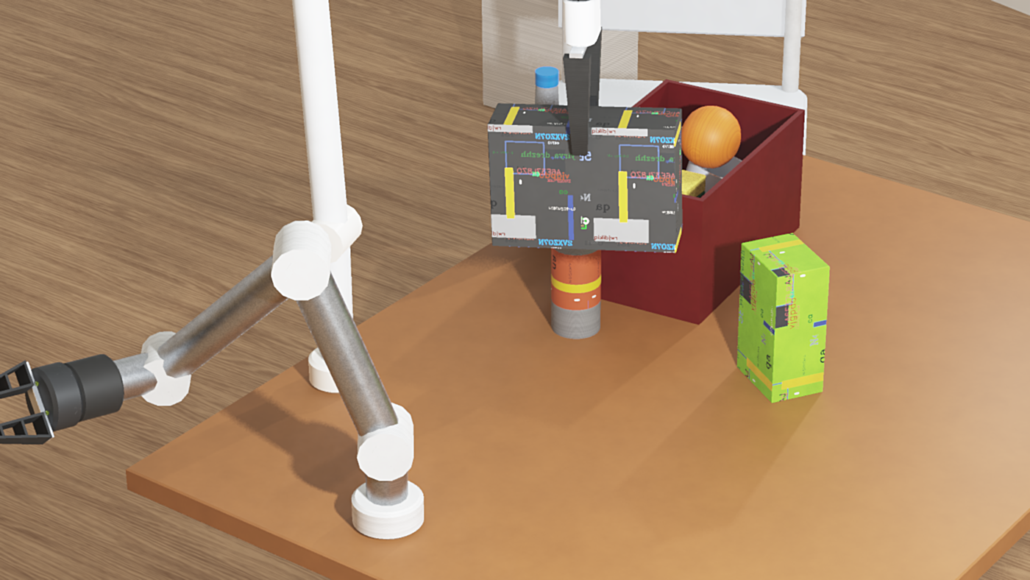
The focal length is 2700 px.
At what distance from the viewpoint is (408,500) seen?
291.5cm

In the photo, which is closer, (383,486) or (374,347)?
(383,486)

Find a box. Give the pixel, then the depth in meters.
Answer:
(782,317), 3.107 meters

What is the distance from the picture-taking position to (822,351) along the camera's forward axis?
10.341ft

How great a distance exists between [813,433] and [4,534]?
5.451 feet

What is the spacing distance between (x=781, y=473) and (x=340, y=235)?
569 mm

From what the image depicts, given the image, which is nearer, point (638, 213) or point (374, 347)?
point (638, 213)

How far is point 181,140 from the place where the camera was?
5.550m

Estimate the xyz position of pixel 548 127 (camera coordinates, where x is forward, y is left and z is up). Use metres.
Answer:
(2.910, -0.036, 0.175)

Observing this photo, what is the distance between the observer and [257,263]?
16.656 feet

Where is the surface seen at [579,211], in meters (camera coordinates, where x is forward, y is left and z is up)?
(2.946, -0.070, 0.085)

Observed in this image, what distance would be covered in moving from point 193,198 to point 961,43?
1.781 meters

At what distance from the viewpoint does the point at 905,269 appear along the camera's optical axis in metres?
3.448

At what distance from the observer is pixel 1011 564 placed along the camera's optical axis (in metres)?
4.187

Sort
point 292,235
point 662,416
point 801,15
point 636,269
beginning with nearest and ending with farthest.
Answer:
point 292,235
point 662,416
point 636,269
point 801,15

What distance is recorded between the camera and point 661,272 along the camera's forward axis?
3318 millimetres

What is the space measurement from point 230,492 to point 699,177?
0.770m

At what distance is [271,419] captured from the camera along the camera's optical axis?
3.133 metres
